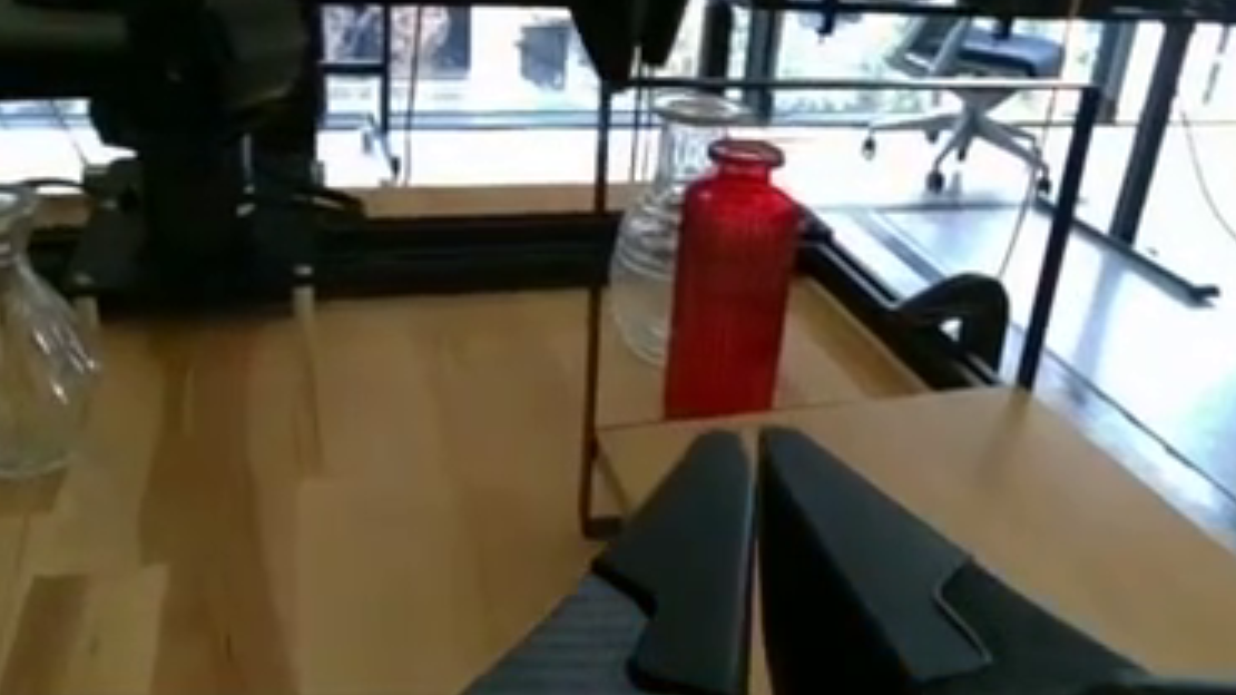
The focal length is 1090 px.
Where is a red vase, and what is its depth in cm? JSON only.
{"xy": [739, 238], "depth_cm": 47.5}
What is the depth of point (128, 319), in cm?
56.7
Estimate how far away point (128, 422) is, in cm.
47.8
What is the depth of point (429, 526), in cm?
43.0
